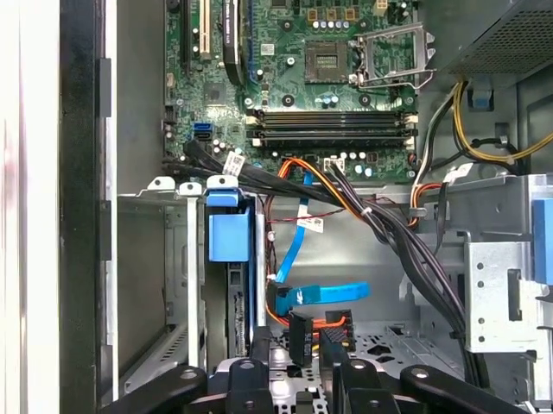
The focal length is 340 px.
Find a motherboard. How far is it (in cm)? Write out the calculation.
Pixel: (273, 81)
Opposite edges: (165, 91), (416, 91)
Span in the image = 416 − 165 = 251 px
Physical span ≈ 24.3 cm
Depth = focal length × physical span ÷ span in the image = 340 × 24.3 ÷ 251 = 32.9 cm
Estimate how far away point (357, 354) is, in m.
0.292
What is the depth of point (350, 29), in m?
0.333
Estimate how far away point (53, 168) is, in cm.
35.1
